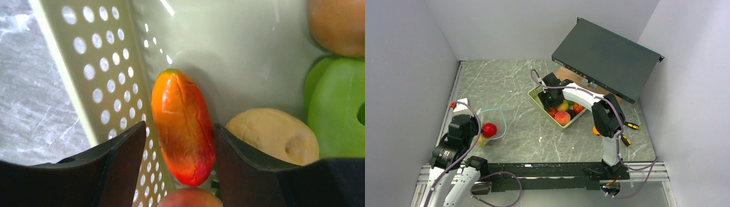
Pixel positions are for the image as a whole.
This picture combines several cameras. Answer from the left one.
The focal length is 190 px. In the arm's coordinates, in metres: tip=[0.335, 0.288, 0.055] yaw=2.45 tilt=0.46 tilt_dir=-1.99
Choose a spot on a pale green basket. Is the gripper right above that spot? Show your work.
Pale green basket: pixel (86, 73)
Where the gripper would land: (178, 126)
Offset right in the image ≈ -0.044 m
Offset up in the image ≈ 0.051 m
Image right, in the arm's axes = (cos(yaw), sin(yaw)) = (cos(2.45), sin(2.45)) = (-0.770, 0.638)
Image up, in the arm's axes = (-sin(yaw), cos(yaw)) = (-0.638, -0.770)
Move = offset right * image right + offset up * image up = -0.044 * (-0.770, 0.638) + 0.051 * (-0.638, -0.770) = (0.001, -0.067) m
Goal = tip + move = (0.335, 0.288) + (0.001, -0.067) = (0.336, 0.221) m
Distance to move = sqrt(0.001^2 + (-0.067)^2) = 0.067 m
Lined up (within 0.02 m)? 0.067 >= 0.02, so no
